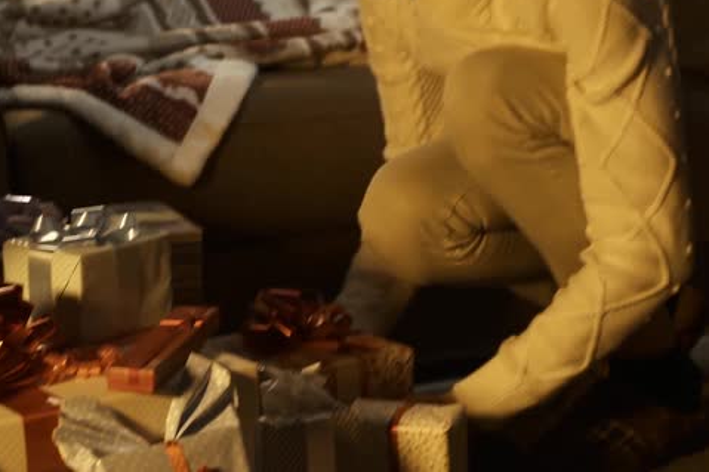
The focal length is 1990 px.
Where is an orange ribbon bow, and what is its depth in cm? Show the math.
Pixel: (293, 320)
Opposite edges: (246, 324), (351, 318)
Size in the image = sqrt((351 - 246)^2 + (324 - 318)^2) = 105 px
Real size: about 12.6 cm
Distance from the camera = focal length * real size / size in the image = 1990 * 12.6 / 105 = 238.8 cm
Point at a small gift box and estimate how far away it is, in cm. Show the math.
Pixel: (321, 346)
Opposite edges: (215, 338), (412, 378)
Size in the image = sqrt((412 - 215)^2 + (378 - 338)^2) = 201 px
Real size: about 24.0 cm
Distance from the camera = focal length * real size / size in the image = 1990 * 24.0 / 201 = 237.6 cm
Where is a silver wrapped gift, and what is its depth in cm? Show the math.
Pixel: (93, 272)
Opposite edges: (3, 259), (170, 284)
Size in the image = sqrt((170 - 3)^2 + (284 - 259)^2) = 169 px
Real size: about 19.4 cm
Distance from the camera = focal length * real size / size in the image = 1990 * 19.4 / 169 = 228.4 cm
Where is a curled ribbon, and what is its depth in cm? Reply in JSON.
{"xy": [8, 345], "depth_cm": 215.0}
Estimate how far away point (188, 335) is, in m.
2.237
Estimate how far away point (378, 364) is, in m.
2.379
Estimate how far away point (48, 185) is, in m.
3.127
